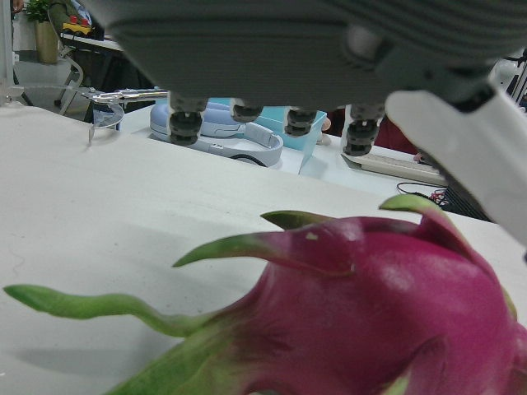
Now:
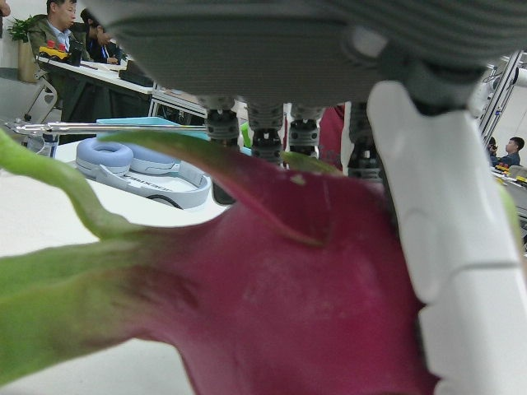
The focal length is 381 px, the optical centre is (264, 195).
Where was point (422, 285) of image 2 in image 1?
out of view
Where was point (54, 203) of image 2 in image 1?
[153, 167]
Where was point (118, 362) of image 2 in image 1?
hidden
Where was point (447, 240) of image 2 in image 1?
out of view
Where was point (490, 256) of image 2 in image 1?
out of view
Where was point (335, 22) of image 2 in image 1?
on the gripper
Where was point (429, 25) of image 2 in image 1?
on the gripper
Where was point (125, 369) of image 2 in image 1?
hidden
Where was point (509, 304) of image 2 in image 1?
out of view
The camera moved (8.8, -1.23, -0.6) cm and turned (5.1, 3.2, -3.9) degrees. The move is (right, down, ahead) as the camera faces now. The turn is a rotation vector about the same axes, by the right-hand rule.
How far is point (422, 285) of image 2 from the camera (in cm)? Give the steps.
Match in image 1: out of view, so can't triangulate
Estimated depth ≈ 7.4 cm
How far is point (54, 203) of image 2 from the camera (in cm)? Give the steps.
Match in image 1: (153, 167)
Lens distortion: small
Corrected for the turn = (153, 167) rotated by (-5.1, -3.2, 3.9) degrees = (131, 192)
Shift in x = 131 − 54 = 77 px
Pixels from centre = 131 − 264 = -133 px
Depth = (focal length × move right − pixels from centre × move ahead) / shift = (381 × 8.8 − (-133) × (-0.6)) / 77 = (3352.8 − 79.8) / 77 = 3273 / 77 = 42.5 cm
